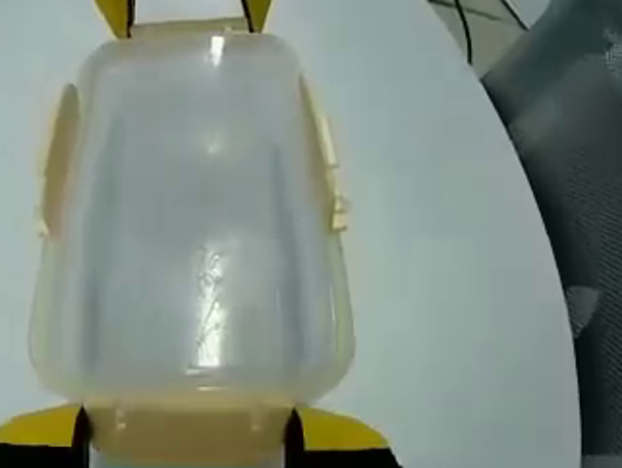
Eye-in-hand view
Is the camera more than 15 centimetres away from the point at [213, 82]? (yes/no)

Yes.

how far apart the point at [480, 207] and the point at [180, 424]

They're about 23.3 centimetres apart.

Please tell me the depth of the point at [412, 173] as seen from the camera.

Estimated at 26.3 centimetres.

Camera distance of the point at [180, 424]?

Roughly 10.3 centimetres.

The point at [335, 55] or the point at [141, 180]: which one is nearer the camera?

The point at [141, 180].

Camera-to-point at [514, 320] range?

I'd estimate 23.2 centimetres.

Camera-to-point at [480, 207] range?

The depth is 26.4 centimetres.

